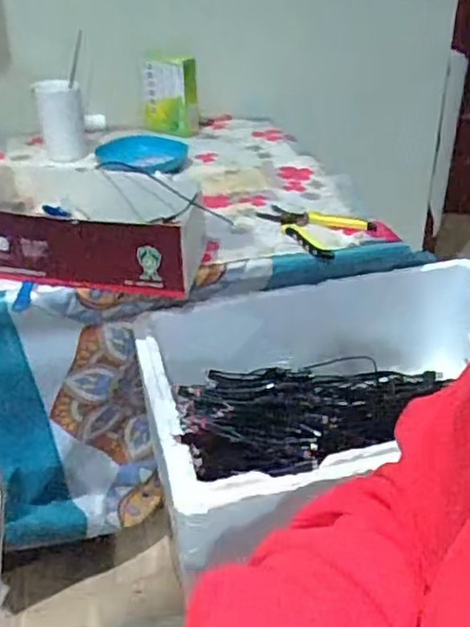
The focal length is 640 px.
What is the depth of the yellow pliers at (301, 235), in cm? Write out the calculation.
Edges: (255, 212), (376, 230)
Actual size across the line of sight ~ 17.6 cm
Size in the image = sqrt((376 - 255)**2 + (230 - 212)**2) = 122 px
Depth = focal length * actual size / size in the image = 640 * 17.6 / 122 = 92.3 cm
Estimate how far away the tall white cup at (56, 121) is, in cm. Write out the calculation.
Edges: (53, 79), (71, 162)
Actual size across the line of sight ~ 14.2 cm
Size in the image = sqrt((71 - 53)**2 + (162 - 79)**2) = 85 px
Depth = focal length * actual size / size in the image = 640 * 14.2 / 85 = 106.9 cm
